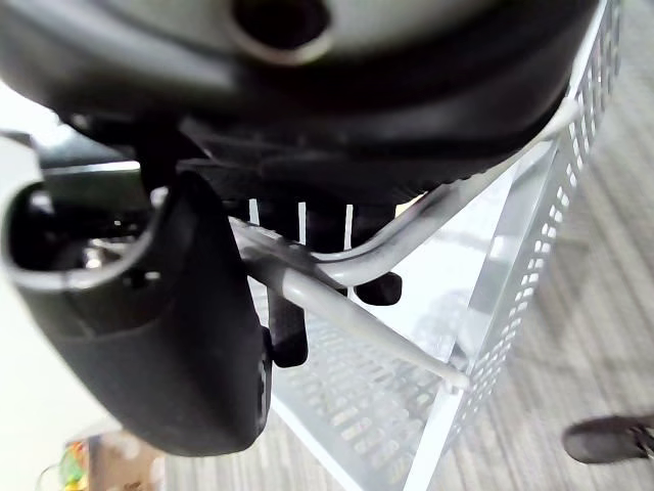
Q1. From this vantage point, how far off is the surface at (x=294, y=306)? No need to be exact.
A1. About 11 cm from the camera.

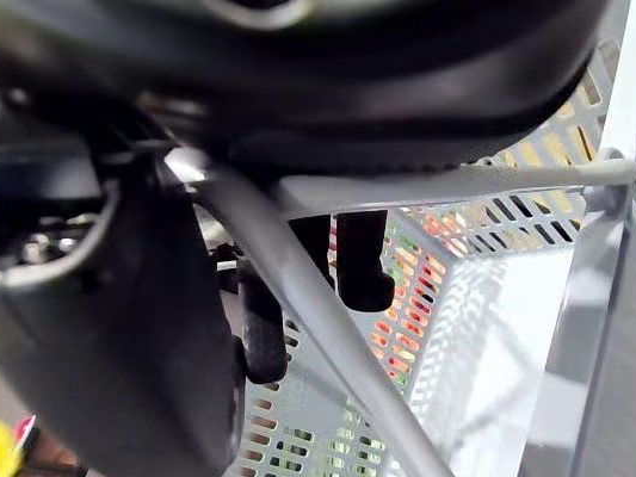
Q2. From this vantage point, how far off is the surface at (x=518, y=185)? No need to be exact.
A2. About 9 cm from the camera.

